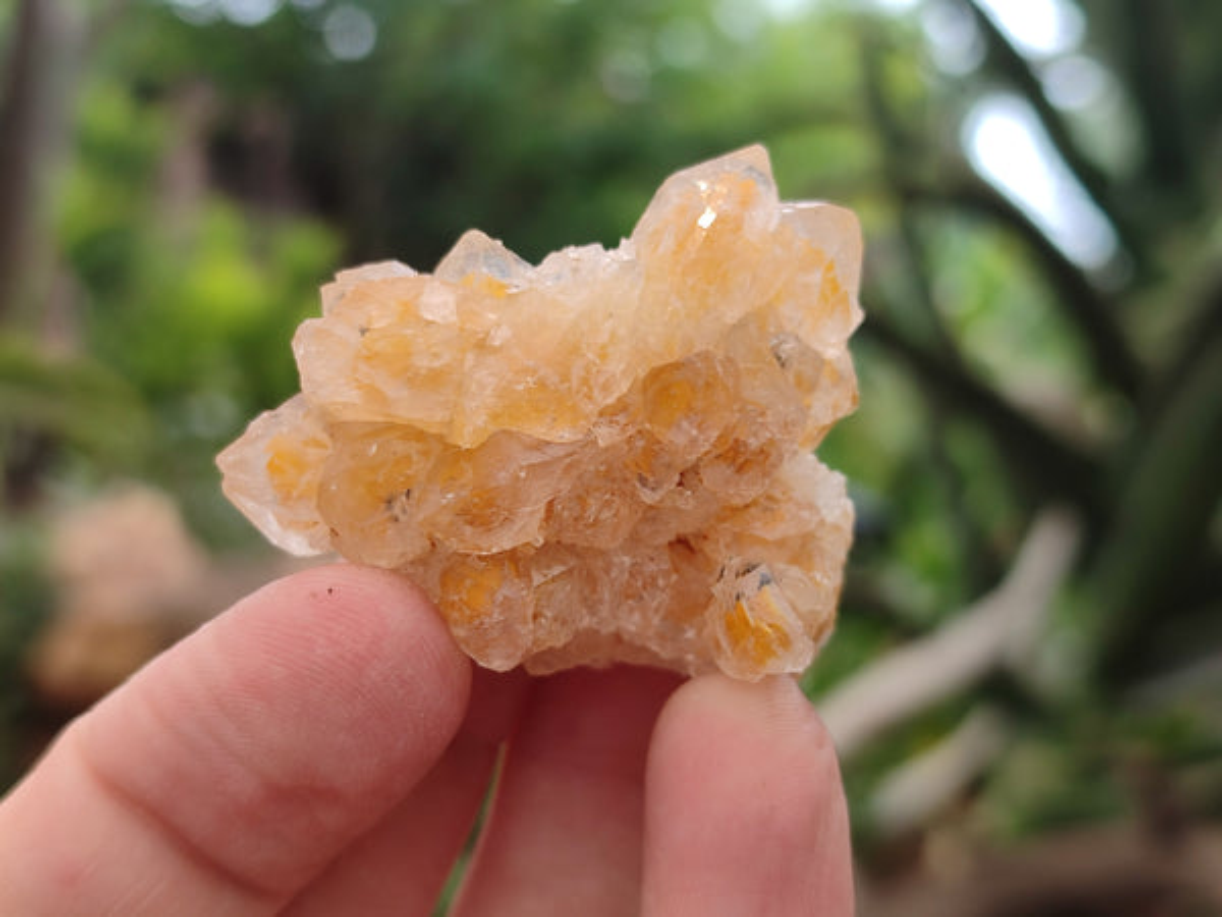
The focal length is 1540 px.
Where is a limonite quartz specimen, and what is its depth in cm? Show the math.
Pixel: (585, 435)
Opposite edges: (225, 483), (854, 398)
Span in the image = sqrt((854 - 225)**2 + (483 - 398)**2) = 635 px
Actual span ~ 5.0 cm
Distance = focal length * actual span / span in the image = 1540 * 5.0 / 635 = 12.1 cm
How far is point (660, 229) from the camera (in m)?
0.121
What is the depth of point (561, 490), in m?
0.122
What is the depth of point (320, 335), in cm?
12.0
